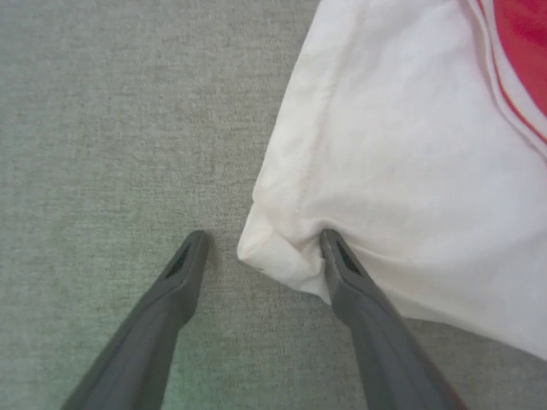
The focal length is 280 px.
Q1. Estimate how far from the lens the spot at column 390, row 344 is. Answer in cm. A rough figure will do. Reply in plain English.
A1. Measured from the camera, the spot at column 390, row 344 is 6 centimetres away.

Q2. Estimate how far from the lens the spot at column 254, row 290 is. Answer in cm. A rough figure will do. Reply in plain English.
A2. Measured from the camera, the spot at column 254, row 290 is 10 centimetres away.

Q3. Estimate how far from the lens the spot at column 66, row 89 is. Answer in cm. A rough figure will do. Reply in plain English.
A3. Measured from the camera, the spot at column 66, row 89 is 12 centimetres away.

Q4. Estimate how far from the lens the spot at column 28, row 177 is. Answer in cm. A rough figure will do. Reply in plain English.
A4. Measured from the camera, the spot at column 28, row 177 is 10 centimetres away.

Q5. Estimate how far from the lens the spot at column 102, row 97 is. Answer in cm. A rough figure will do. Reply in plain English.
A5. Measured from the camera, the spot at column 102, row 97 is 11 centimetres away.

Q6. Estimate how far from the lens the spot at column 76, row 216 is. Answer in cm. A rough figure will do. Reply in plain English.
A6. Measured from the camera, the spot at column 76, row 216 is 10 centimetres away.

